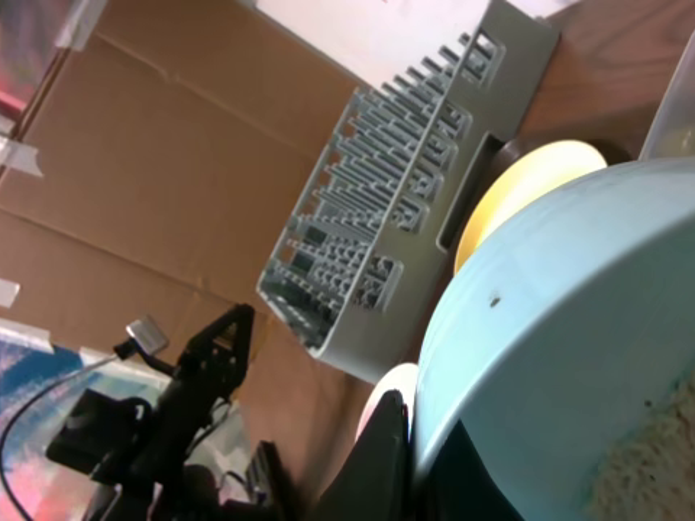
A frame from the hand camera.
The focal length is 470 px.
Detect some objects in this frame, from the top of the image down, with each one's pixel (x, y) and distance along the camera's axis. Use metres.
- yellow bowl: [549, 167], 0.450 m
- gray plastic rack: [355, 268], 0.753 m

